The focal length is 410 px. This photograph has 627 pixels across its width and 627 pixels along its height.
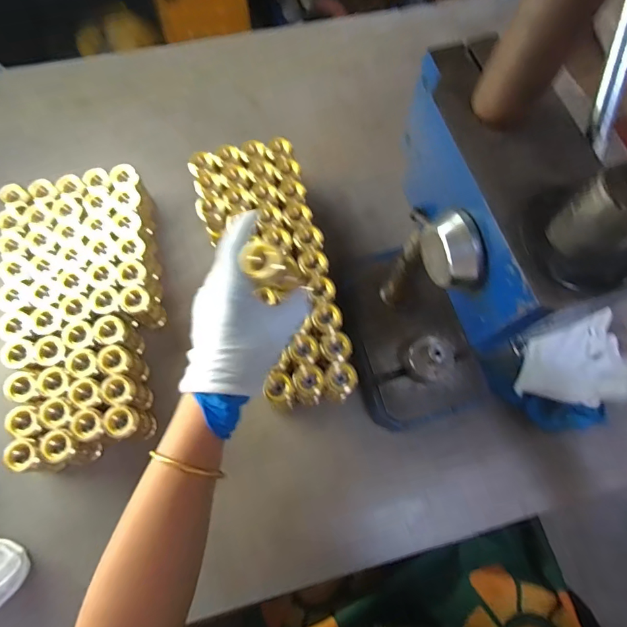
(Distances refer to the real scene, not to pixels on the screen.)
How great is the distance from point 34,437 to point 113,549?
0.592 ft

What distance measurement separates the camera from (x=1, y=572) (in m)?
0.388

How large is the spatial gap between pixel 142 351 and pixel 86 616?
0.889 feet

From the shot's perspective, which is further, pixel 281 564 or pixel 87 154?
pixel 87 154

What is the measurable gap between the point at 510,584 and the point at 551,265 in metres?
0.426

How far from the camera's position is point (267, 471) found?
45.1 centimetres

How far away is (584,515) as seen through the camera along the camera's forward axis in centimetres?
102.9

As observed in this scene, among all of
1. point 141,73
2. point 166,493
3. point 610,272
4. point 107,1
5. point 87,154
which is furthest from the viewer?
point 107,1

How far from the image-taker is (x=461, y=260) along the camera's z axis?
0.717 feet

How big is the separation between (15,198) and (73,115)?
0.195 meters

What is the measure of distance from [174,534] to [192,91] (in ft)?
1.934

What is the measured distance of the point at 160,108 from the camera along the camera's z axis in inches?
23.80

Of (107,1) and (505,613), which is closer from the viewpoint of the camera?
(505,613)

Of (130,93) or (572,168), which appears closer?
(572,168)

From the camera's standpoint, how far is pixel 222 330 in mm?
316

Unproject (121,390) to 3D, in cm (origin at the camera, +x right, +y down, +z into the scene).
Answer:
(-19.9, 8.0, 42.5)

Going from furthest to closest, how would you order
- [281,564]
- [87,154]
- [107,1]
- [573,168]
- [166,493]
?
[107,1] → [87,154] → [281,564] → [166,493] → [573,168]

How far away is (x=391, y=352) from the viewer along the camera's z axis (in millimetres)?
452

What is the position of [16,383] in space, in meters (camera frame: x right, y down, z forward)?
(-0.303, 0.072, 0.420)

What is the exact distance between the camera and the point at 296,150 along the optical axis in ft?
1.953

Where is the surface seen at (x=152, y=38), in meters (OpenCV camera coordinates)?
(-0.516, -0.878, 1.316)

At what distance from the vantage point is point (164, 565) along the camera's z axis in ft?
0.952

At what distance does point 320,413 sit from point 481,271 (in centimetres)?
29.7
